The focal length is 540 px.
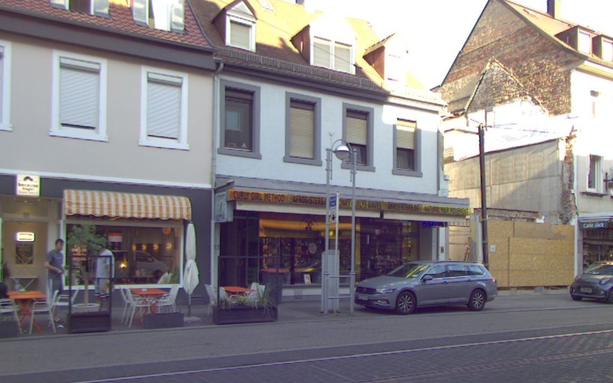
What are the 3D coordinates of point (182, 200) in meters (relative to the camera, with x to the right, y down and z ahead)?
(-3.61, 0.27, 15.85)

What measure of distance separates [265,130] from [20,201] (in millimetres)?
7588

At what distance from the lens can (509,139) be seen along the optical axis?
93.7 ft

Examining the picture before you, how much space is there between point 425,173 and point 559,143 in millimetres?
9233

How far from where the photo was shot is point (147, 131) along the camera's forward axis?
16.2 m

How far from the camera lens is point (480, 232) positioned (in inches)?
876

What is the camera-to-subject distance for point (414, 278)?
49.7 ft

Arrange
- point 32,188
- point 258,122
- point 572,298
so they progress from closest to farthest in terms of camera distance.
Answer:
point 32,188
point 258,122
point 572,298

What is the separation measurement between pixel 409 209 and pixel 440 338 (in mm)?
9864

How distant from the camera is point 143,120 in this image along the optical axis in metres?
16.0

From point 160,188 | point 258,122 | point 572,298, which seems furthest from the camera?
point 572,298

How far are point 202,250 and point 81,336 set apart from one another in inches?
271

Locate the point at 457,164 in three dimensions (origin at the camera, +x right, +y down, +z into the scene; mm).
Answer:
(8829, -1502, 31668)

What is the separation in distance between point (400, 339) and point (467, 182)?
23.6 meters

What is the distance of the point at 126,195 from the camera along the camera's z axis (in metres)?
15.1

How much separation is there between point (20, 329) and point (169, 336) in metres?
2.99

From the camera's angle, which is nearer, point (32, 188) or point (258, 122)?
point (32, 188)

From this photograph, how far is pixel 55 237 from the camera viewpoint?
12529 millimetres

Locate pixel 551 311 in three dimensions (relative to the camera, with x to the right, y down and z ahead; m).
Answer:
(6.83, 3.22, 14.71)

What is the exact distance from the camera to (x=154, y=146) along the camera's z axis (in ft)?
52.7

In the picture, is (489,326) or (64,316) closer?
(489,326)

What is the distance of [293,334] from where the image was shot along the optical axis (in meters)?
9.87

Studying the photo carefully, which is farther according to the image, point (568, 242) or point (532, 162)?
point (532, 162)
